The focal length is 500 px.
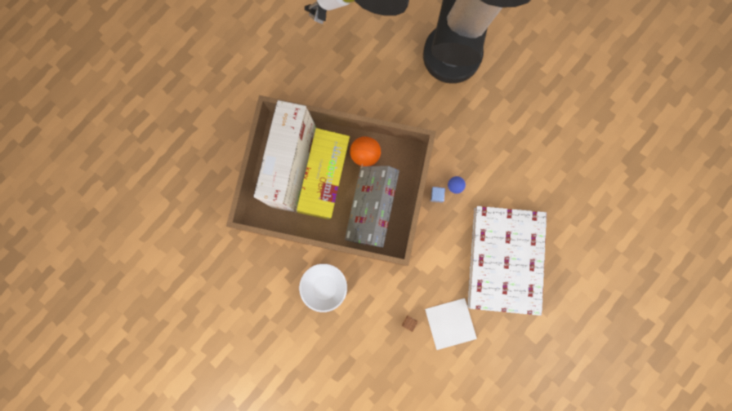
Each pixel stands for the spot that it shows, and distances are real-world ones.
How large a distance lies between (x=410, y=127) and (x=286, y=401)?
661 mm

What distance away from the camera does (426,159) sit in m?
1.091

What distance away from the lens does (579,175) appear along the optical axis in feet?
3.795

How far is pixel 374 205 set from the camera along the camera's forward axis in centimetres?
107.5

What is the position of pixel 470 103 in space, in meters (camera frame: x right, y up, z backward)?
(0.247, 0.240, -1.182)

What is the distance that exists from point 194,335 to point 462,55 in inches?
33.41

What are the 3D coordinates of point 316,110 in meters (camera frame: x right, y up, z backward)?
(-0.109, 0.210, -1.109)

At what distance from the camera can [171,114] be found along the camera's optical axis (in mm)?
1191

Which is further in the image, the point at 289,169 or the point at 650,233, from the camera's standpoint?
the point at 650,233

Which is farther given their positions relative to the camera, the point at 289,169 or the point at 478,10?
the point at 289,169

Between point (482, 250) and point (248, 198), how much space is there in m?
0.542

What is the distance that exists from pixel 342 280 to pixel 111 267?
0.531 metres

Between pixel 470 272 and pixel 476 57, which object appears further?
pixel 470 272

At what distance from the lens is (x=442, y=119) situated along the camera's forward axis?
46.41 inches

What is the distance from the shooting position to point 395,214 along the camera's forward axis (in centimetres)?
114.9

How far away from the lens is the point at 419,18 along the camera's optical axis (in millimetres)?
1212

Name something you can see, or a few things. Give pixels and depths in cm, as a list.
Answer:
- tile [450, 324]: 111.5 cm
- box [286, 156]: 100.6 cm
- block [437, 194]: 112.8 cm
- bowl [323, 288]: 112.9 cm

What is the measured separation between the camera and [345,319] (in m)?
1.124
